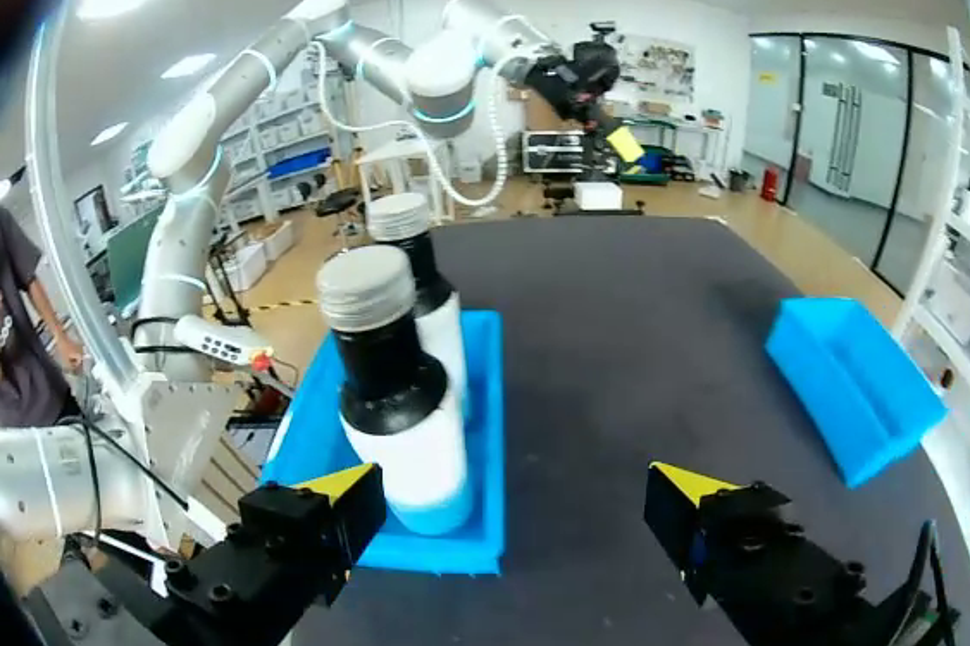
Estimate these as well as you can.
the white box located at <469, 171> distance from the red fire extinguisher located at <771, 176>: 3595 mm.
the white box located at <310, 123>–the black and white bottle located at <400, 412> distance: 4520 mm.
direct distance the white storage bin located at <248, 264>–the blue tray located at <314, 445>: 2769 mm.
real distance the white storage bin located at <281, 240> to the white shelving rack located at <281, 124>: 1886 mm.
